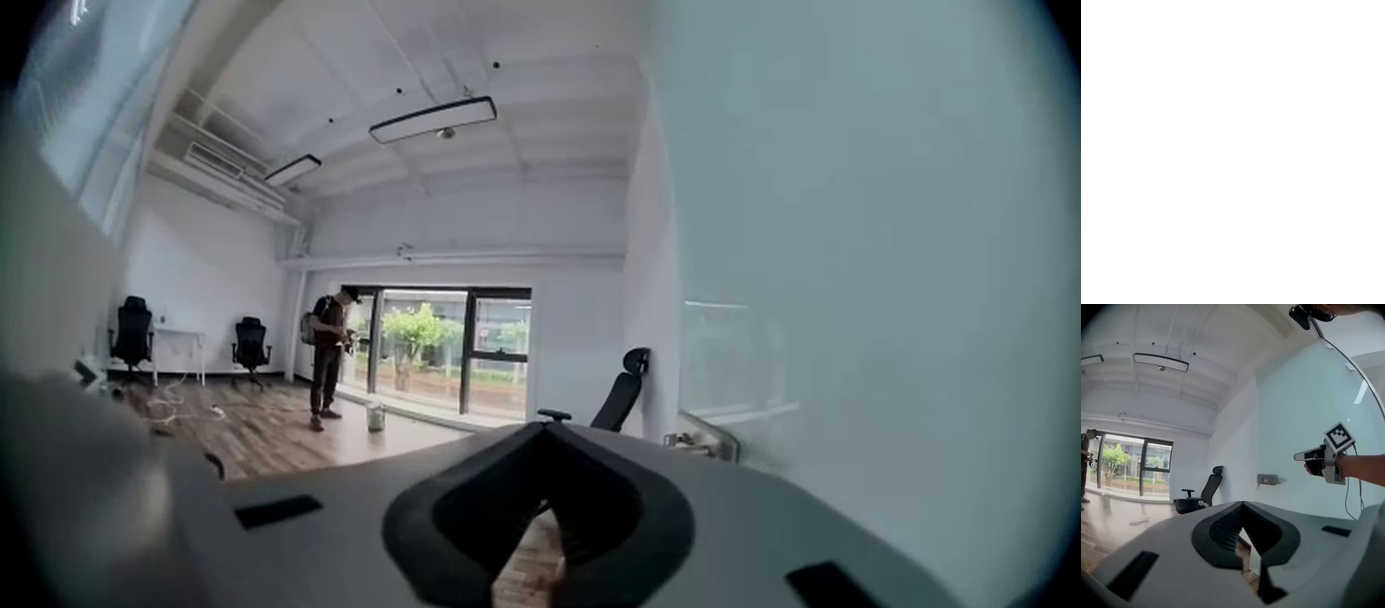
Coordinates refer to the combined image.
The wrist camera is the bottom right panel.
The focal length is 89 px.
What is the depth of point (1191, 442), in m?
2.53
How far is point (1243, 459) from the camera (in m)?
1.22
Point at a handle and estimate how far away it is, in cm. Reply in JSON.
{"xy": [1268, 479], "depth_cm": 62.3}
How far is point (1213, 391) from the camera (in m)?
2.37
